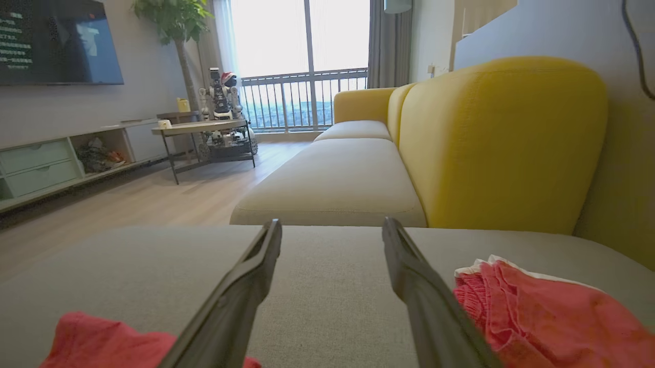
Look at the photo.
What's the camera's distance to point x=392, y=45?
Point x=392, y=45 sits about 322.7cm away.

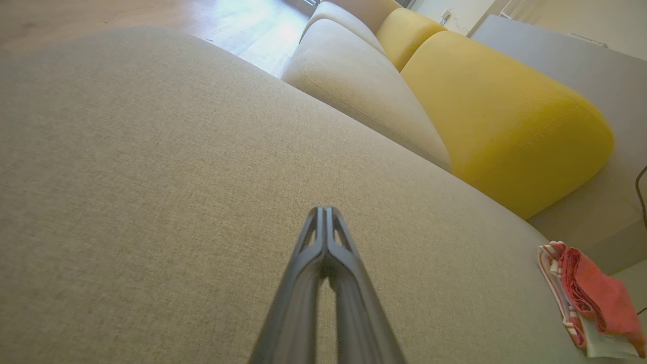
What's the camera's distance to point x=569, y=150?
Point x=569, y=150 sits about 64.3cm away.

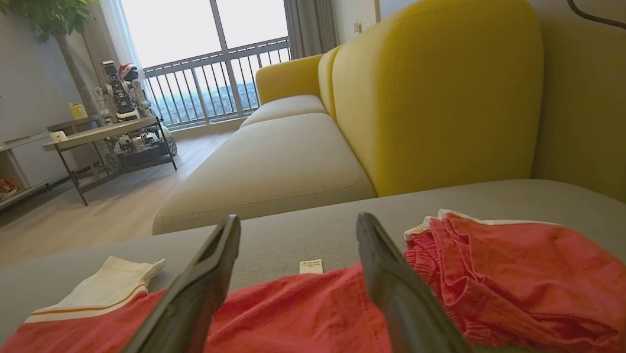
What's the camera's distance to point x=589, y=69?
Point x=589, y=69 sits about 47.7cm away.

